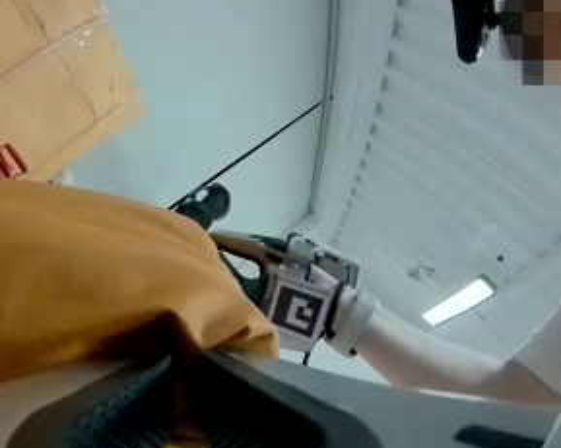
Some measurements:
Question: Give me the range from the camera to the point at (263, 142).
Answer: about 219 cm

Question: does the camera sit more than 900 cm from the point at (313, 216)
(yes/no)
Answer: no

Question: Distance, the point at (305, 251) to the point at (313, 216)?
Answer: about 365 cm

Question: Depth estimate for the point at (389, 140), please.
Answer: about 275 cm

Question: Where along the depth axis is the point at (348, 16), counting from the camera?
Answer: about 183 cm

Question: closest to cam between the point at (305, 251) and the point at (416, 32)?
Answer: the point at (305, 251)

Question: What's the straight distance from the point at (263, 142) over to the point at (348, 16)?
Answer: about 109 cm

